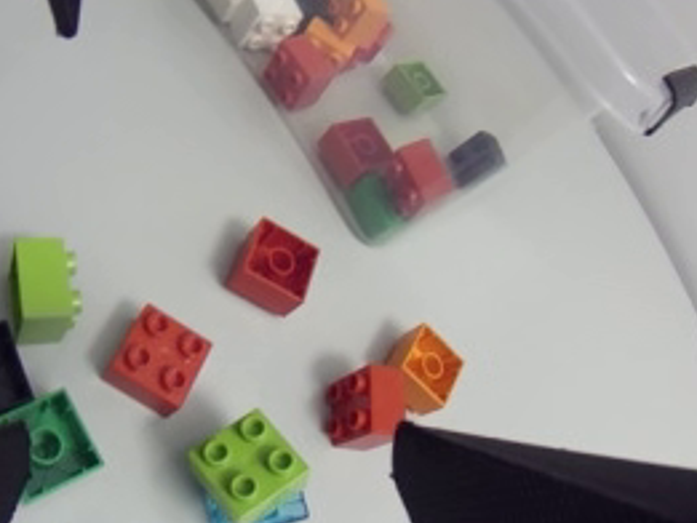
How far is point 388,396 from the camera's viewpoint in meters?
0.261

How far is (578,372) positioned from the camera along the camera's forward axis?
403 mm

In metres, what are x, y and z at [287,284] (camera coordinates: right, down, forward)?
(-0.029, 0.011, 0.282)

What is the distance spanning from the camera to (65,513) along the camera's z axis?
0.633ft

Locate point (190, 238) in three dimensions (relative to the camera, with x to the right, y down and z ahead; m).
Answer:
(-0.073, -0.011, 0.276)

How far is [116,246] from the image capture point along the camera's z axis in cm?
25.2

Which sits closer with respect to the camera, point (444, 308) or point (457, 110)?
point (457, 110)

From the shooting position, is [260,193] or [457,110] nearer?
[457,110]

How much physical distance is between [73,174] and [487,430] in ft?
0.841

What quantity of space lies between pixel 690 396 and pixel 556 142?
268mm

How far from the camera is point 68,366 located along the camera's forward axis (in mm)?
218

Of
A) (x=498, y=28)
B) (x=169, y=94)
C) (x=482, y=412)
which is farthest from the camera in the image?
(x=482, y=412)

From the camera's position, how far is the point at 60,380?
0.214 meters

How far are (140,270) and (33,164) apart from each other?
7.1 cm

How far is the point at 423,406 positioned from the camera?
0.966ft

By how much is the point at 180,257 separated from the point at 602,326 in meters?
0.333

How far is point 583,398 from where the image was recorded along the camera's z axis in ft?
1.297
